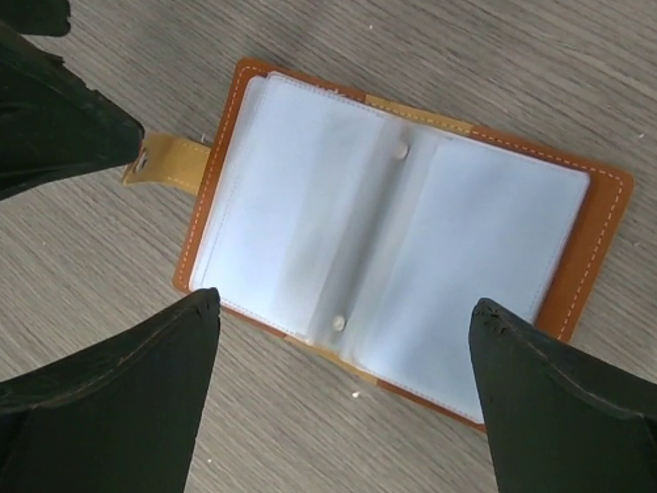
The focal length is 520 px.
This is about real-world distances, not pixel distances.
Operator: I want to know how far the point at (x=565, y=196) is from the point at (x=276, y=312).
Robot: Just about 116 mm.
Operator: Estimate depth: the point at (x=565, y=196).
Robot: About 165 mm.
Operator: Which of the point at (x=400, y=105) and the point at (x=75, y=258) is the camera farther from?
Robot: The point at (x=75, y=258).
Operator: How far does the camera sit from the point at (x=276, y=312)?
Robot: Around 207 mm.
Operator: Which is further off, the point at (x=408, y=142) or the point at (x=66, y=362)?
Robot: It's the point at (x=408, y=142).
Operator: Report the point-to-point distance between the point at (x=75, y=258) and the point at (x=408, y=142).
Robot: 170 mm
